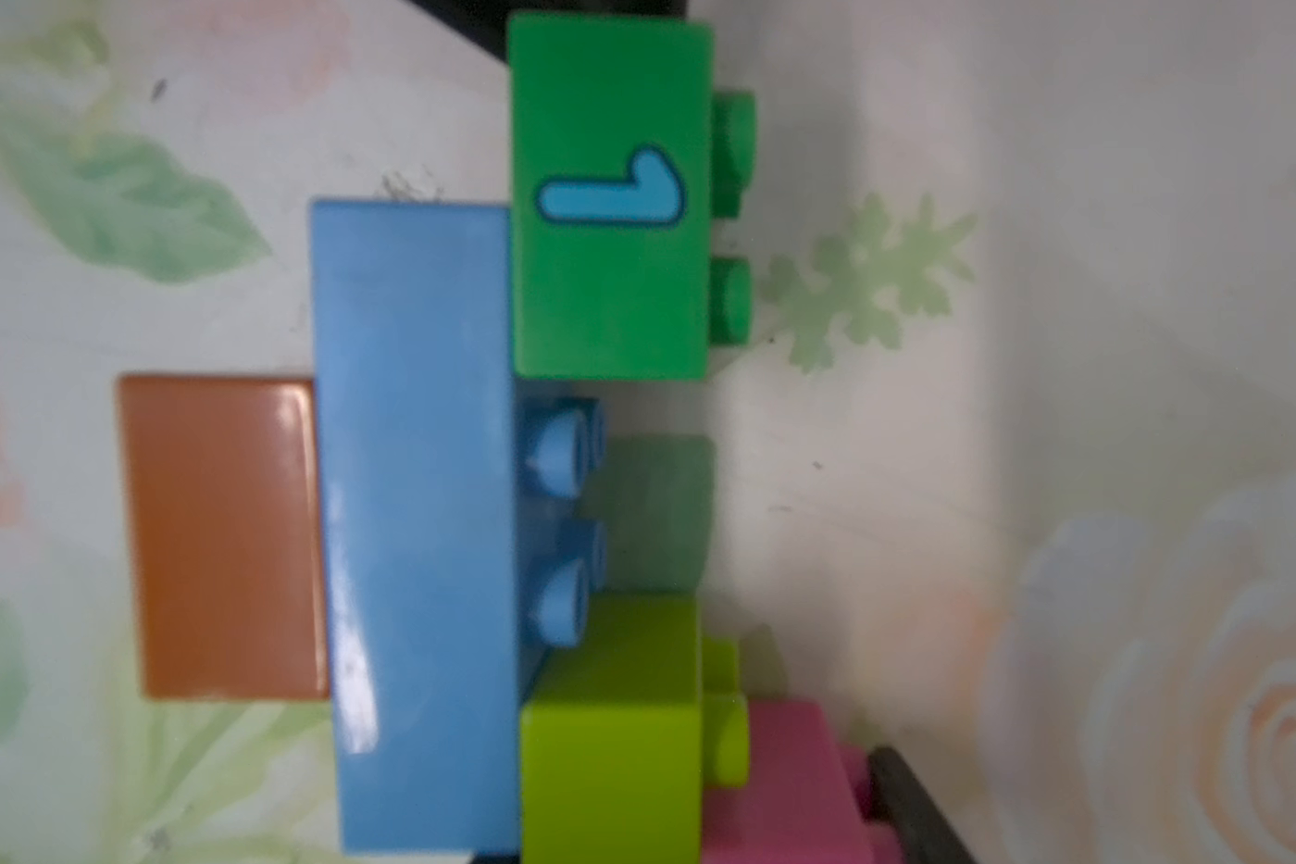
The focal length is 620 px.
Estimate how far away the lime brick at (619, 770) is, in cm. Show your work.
Actual size ≈ 2.8 cm
Edge pixels: (521, 770), (747, 770)
Apparent size = 747 − 521 = 226 px
Distance from the camera = focal length × actual size ÷ apparent size = 620 × 2.8 ÷ 226 = 7.7 cm
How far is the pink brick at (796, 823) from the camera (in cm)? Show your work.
Actual size ≈ 2.0 cm
Edge pixels: (703, 823), (867, 823)
Apparent size = 867 − 703 = 164 px
Distance from the camera = focal length × actual size ÷ apparent size = 620 × 2.0 ÷ 164 = 7.6 cm
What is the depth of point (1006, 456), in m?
0.10
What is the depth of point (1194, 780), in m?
0.11
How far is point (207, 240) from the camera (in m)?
0.09
